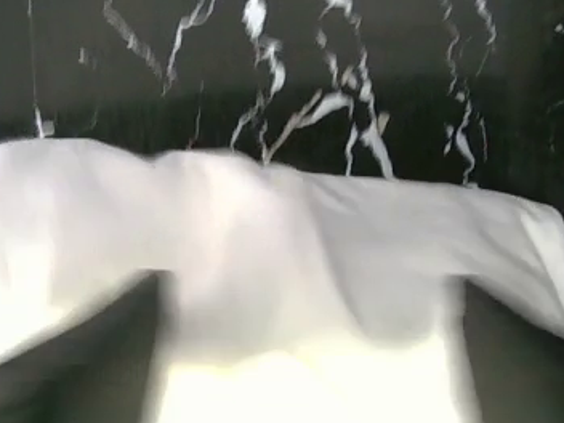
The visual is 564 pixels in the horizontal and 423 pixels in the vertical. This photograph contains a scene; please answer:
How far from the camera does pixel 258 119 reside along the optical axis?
25.2 cm

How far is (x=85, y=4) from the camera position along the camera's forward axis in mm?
259

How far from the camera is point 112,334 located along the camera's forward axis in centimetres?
10.9

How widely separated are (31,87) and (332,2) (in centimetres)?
12.9

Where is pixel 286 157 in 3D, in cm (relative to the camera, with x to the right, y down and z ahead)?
(0.2, -2.1, 25.1)

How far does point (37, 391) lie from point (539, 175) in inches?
8.15

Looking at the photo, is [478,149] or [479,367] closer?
[479,367]

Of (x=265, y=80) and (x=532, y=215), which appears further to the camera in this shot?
(x=265, y=80)

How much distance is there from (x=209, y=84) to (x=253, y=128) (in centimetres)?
2.6

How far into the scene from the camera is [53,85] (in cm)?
26.3

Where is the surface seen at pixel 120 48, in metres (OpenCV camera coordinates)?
(-0.065, -0.066, 0.258)

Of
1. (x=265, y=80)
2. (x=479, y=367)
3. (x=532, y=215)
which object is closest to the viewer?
(x=479, y=367)

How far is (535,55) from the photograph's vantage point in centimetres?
23.6

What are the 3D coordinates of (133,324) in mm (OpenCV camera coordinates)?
(-28, 21, 120)

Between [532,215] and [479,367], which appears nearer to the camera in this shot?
[479,367]

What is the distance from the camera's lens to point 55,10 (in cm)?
26.1

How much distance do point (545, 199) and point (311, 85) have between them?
102mm

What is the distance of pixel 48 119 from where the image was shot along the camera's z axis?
0.264 metres

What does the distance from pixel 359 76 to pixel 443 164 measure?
4.8 centimetres

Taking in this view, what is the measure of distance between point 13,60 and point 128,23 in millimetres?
52

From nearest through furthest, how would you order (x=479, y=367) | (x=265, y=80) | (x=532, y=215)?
(x=479, y=367) < (x=532, y=215) < (x=265, y=80)

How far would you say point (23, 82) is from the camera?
10.43 inches

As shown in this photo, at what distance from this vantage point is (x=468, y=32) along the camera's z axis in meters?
0.239
